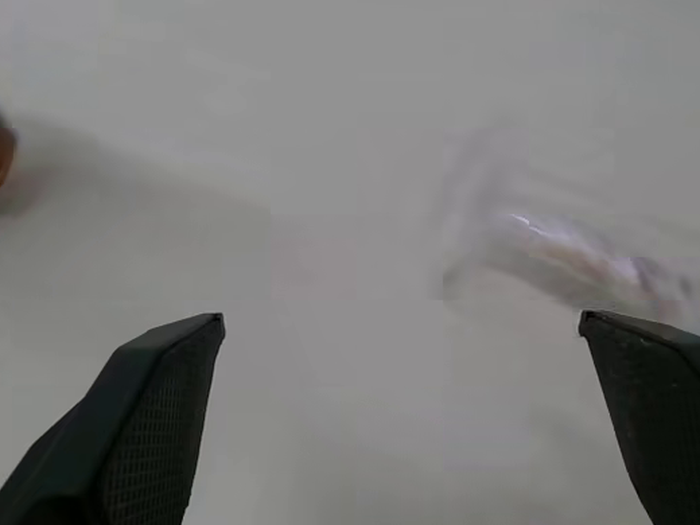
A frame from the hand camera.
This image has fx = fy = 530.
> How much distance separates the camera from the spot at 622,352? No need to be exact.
Approximately 3 inches.
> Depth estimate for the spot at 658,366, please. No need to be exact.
Approximately 3 inches.
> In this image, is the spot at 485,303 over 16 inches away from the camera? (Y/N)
N.
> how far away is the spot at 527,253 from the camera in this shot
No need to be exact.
Approximately 9 inches.
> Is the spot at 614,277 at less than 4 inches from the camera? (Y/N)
N.
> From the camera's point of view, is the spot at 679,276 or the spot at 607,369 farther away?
The spot at 679,276.
